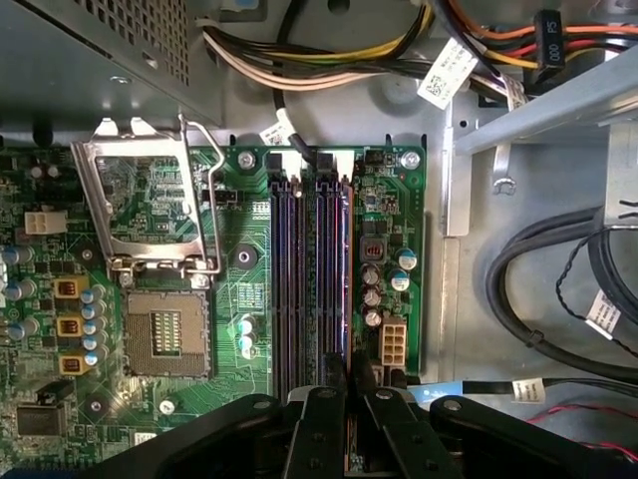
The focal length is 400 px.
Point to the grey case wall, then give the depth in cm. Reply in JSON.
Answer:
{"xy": [469, 259], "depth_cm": 19.1}

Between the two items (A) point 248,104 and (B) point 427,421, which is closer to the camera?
(B) point 427,421

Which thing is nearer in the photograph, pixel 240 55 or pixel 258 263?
pixel 240 55

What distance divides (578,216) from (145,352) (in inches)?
8.16

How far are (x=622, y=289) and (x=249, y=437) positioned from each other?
0.151m

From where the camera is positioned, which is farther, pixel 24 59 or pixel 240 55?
pixel 240 55

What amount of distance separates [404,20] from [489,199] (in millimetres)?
91

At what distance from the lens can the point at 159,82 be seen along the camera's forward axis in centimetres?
11.9

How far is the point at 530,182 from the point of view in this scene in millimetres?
185

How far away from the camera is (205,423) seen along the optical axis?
0.308 ft

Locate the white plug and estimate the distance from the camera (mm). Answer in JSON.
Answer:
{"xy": [394, 344], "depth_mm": 170}

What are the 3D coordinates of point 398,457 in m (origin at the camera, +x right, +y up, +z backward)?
(0.016, -0.044, -0.081)

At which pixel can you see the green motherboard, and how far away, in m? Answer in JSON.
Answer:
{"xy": [151, 230], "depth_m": 0.181}

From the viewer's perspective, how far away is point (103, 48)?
0.297ft

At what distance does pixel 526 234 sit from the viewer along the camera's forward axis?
0.596 feet

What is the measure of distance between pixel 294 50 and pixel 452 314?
14.2 cm

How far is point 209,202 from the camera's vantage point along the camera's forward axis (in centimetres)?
17.4

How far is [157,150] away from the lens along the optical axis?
155mm

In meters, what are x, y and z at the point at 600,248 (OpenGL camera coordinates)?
(0.114, -0.002, -0.158)

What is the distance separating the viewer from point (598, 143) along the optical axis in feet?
0.577
